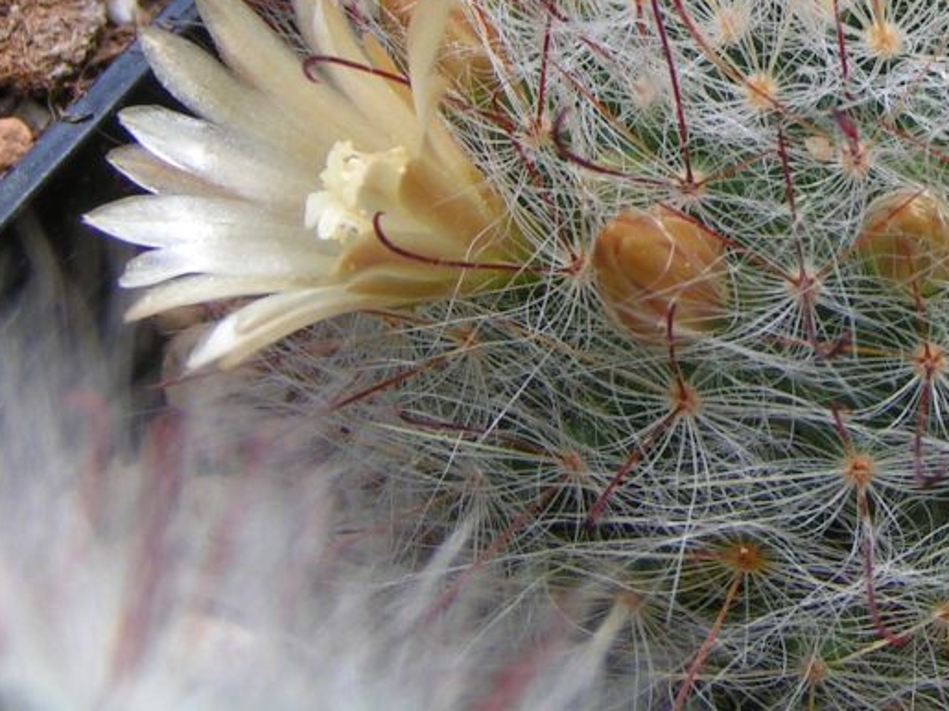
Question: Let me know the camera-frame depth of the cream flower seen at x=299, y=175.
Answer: Roughly 0.109 metres.

